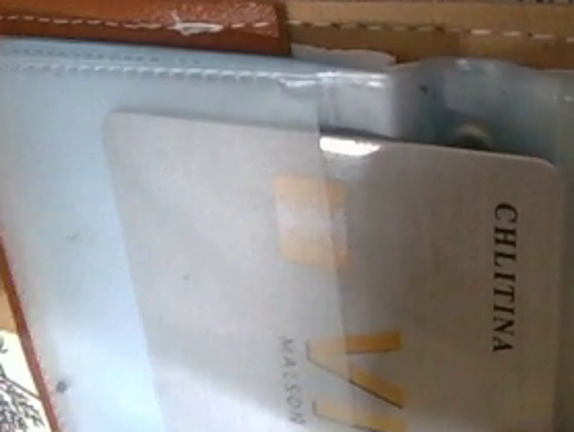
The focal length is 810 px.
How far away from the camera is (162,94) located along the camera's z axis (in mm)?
98

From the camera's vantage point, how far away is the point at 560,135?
0.242 feet

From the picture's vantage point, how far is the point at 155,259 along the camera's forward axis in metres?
0.112

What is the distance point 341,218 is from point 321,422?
3.1cm

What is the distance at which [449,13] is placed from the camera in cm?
7.9

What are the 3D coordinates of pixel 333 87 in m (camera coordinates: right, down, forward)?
(0.005, -0.014, 0.085)

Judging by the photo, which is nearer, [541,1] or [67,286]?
[541,1]

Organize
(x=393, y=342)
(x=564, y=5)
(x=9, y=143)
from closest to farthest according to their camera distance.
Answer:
(x=564, y=5), (x=393, y=342), (x=9, y=143)

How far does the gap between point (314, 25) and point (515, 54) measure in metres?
0.023

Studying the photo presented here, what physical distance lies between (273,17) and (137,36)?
0.020 m

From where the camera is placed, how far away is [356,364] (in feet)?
0.324

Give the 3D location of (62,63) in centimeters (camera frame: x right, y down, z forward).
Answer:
(-2.8, -2.0, 10.6)

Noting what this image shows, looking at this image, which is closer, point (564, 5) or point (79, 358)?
point (564, 5)

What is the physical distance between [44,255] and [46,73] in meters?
0.030

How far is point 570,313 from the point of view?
8.1cm

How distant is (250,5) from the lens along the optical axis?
0.090m

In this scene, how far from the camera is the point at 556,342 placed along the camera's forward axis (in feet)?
0.271

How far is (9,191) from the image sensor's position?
124mm

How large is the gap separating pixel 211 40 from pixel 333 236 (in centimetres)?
2.7

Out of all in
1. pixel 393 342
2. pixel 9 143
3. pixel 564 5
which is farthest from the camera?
pixel 9 143

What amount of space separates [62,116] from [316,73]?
0.040m

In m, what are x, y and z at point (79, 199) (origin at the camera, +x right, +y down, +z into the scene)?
(-0.028, -0.002, 0.115)

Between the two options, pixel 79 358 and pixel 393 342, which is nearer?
pixel 393 342
